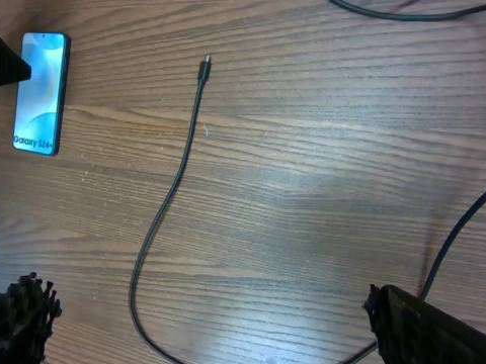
Q1. What is the distance between the camera and the phone?
A1. roughly 16.6 inches

Q2. How long is the phone at its longest point?
A2. roughly 6.1 inches

